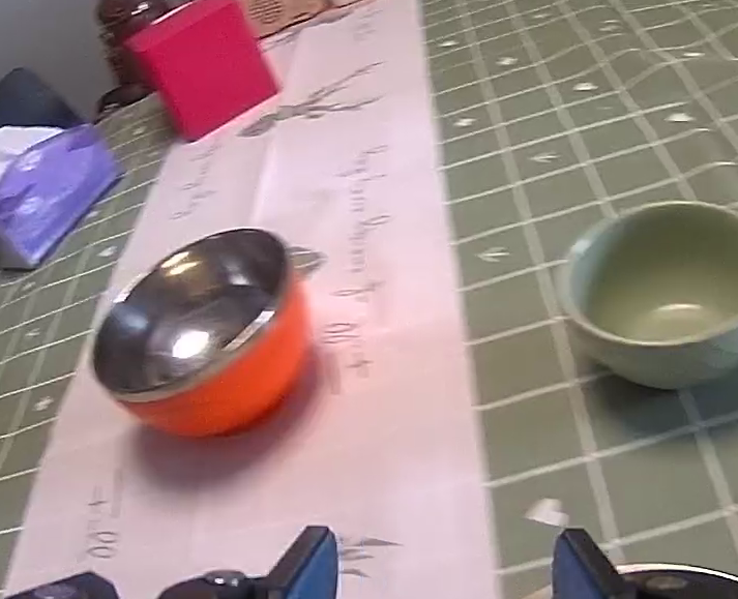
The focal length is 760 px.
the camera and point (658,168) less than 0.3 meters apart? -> No.
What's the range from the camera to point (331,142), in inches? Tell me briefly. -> Point (331,142) is at a depth of 26.7 inches.
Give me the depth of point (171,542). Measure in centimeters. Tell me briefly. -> Relative to the camera, point (171,542) sits at a depth of 39.0 centimeters.
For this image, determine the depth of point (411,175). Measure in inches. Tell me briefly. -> The z-distance from the camera to point (411,175) is 22.8 inches.
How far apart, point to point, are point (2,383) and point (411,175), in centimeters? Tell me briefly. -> From point (2,383) to point (411,175) it is 37.4 centimeters.
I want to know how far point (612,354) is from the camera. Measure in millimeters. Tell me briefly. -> The estimated depth of point (612,354) from the camera is 315 millimeters.
